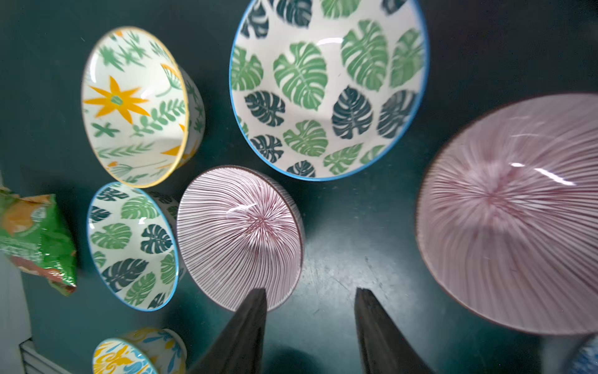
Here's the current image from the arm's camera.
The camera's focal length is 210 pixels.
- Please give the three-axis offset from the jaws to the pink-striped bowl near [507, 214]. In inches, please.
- right: 5.7 inches / up: 0.1 inches / forward: 2.4 inches
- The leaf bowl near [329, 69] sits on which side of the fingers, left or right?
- right
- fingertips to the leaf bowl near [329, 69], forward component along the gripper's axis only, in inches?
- 5.0 inches
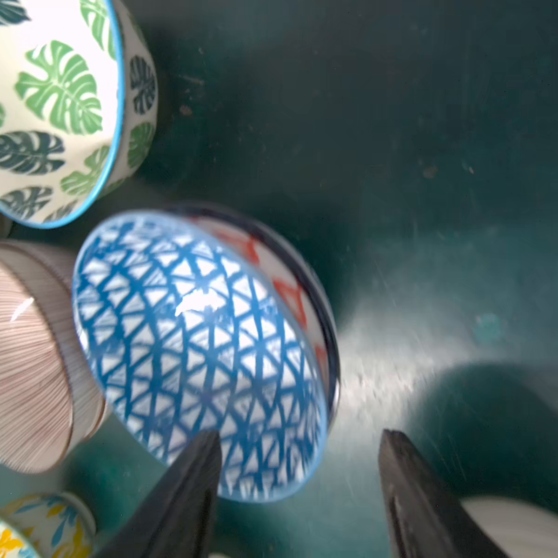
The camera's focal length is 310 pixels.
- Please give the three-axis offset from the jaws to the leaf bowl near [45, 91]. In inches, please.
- left: 5.5 inches / up: 3.7 inches / forward: 5.4 inches
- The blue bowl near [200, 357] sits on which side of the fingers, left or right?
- left
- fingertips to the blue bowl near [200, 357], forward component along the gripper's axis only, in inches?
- 2.4 inches
